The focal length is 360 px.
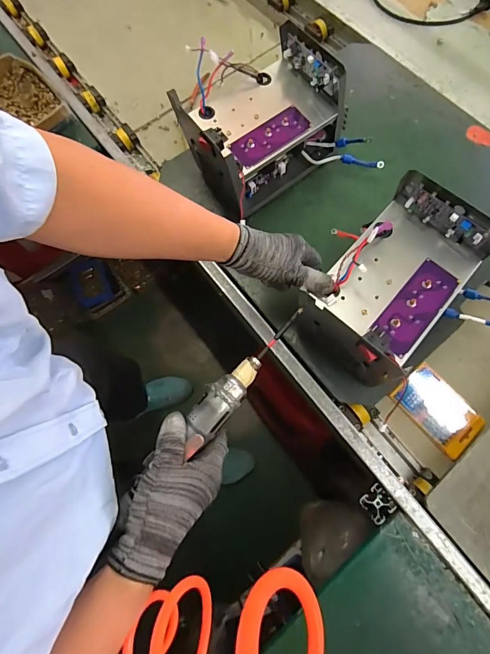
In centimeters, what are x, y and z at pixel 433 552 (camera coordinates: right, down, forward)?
(26.4, 30.1, 51.8)

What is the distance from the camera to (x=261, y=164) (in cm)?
55.0

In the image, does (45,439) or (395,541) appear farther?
(395,541)

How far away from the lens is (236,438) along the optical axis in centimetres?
130.9

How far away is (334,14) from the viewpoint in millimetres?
784

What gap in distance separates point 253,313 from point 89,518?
354 millimetres

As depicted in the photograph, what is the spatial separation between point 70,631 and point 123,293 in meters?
1.200

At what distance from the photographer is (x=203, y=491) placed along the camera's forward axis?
400 millimetres

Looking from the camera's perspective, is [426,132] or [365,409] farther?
[426,132]

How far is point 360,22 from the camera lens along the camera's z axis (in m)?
0.778

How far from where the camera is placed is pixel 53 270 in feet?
4.556

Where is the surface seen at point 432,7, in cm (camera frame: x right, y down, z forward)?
(46.1, -78.5, 76.2)

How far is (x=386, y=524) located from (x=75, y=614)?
392mm

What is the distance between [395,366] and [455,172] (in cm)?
47.7

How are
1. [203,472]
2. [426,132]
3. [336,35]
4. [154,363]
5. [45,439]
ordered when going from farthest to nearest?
[154,363], [336,35], [426,132], [203,472], [45,439]

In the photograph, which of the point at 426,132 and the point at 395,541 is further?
the point at 426,132

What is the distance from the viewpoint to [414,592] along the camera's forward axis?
51.2cm

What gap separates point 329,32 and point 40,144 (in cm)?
87.5

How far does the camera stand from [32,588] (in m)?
0.296

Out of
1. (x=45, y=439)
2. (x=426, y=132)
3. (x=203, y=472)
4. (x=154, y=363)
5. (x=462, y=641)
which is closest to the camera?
(x=45, y=439)

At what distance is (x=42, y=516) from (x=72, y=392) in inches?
4.00

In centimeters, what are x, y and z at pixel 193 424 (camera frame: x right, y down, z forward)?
(-5.1, 10.1, 42.4)

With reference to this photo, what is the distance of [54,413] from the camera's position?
13.07 inches
